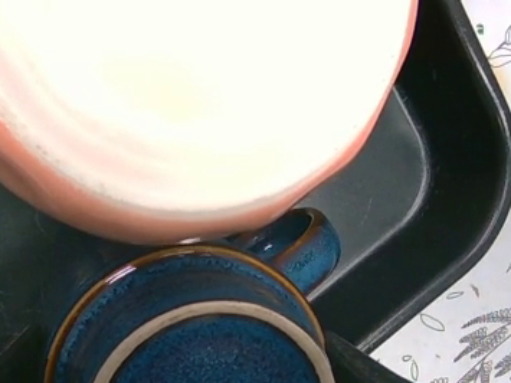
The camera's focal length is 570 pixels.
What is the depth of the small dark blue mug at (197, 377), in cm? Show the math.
Actual size ~ 5.6 cm
Edge pixels: (45, 376), (333, 378)
Size in pixels = sqrt((333 - 45)**2 + (378 - 376)**2) = 288 px
Distance = focal length * actual size / size in pixels = 570 * 5.6 / 288 = 11.1 cm
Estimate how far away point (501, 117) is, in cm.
17.4
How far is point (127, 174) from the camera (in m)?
0.083
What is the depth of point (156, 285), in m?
0.107
